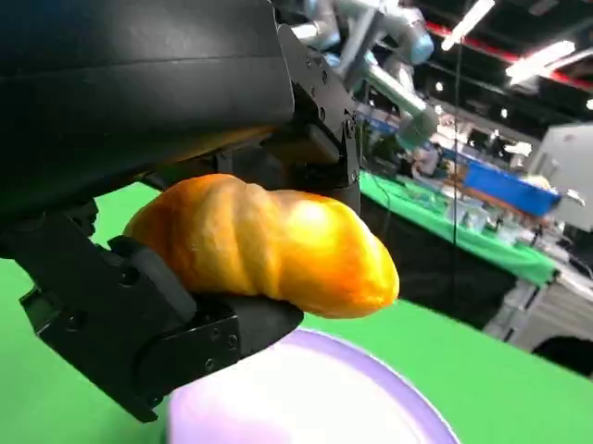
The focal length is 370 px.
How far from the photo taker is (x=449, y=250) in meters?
0.976

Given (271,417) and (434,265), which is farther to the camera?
(434,265)

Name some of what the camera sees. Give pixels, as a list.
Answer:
- bread (269, 245)

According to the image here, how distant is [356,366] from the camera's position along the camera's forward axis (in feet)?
1.032

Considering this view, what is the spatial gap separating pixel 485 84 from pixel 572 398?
5.564m

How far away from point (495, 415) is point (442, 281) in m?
0.681

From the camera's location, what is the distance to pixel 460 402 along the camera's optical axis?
346 millimetres

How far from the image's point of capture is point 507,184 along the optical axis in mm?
1015

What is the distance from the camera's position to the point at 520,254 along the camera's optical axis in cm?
93.5

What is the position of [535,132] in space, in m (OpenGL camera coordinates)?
(3.232, 1.263, -4.999)

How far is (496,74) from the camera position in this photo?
499.8 centimetres

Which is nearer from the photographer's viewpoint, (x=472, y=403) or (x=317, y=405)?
(x=317, y=405)

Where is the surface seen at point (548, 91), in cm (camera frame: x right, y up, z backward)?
(333.4, 180.1, -487.8)

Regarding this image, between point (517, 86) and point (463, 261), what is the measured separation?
5133 mm

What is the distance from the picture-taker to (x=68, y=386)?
213mm

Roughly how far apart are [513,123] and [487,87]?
2.044 ft

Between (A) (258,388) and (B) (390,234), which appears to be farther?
(B) (390,234)

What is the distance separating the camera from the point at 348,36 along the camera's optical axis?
1.706m
